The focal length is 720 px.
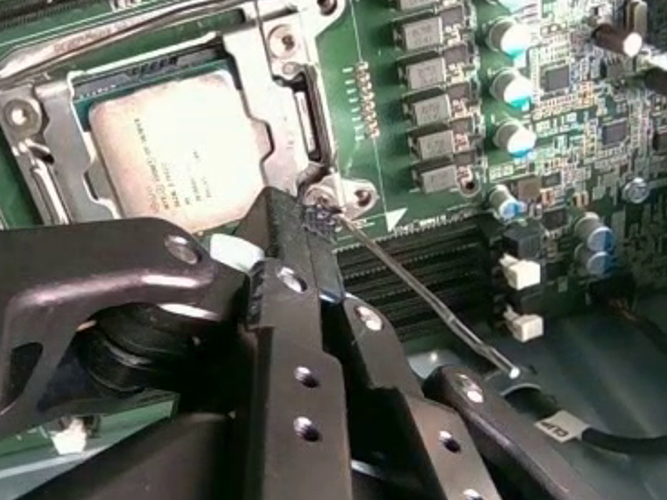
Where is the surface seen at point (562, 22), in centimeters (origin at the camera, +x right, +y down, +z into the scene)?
(6.0, -6.0, 20.0)

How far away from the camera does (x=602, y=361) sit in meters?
0.23

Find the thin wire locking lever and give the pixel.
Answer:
(439, 308)

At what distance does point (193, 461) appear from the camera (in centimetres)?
8.1

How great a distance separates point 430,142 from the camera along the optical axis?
0.663 ft

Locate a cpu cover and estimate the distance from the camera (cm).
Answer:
(281, 44), 18.2 cm

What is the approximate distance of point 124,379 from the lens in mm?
106

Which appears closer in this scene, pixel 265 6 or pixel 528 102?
pixel 265 6

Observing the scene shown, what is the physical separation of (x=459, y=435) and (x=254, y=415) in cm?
3.2

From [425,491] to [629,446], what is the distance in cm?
13.5

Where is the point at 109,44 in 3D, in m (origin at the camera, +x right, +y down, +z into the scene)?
(-0.056, -0.051, 0.174)

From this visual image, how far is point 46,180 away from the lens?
0.603 feet

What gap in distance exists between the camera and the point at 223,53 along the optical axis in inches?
7.15

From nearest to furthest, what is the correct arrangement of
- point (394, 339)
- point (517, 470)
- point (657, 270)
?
point (517, 470) → point (394, 339) → point (657, 270)

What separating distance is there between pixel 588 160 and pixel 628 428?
0.254 ft

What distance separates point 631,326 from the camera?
239 mm

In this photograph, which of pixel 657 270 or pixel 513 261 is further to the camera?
pixel 657 270

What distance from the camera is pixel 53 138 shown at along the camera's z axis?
178 mm

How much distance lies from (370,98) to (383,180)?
0.03m
